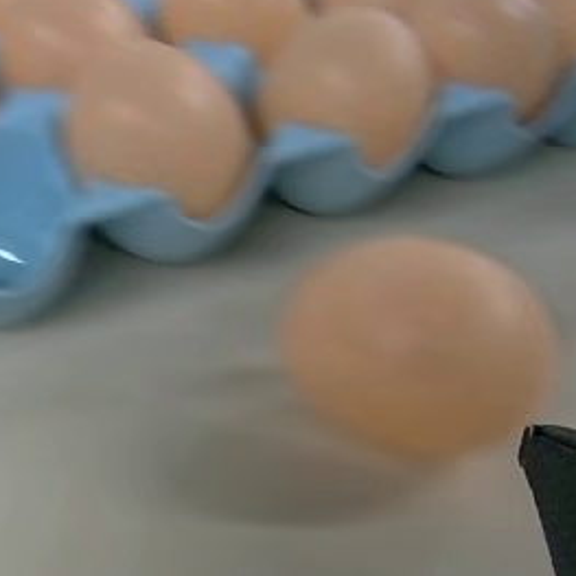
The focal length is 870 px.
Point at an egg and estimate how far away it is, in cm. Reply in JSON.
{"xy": [154, 119], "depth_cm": 20.3}
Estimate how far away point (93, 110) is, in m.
0.205
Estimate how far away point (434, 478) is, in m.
0.169
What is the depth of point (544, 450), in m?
0.099
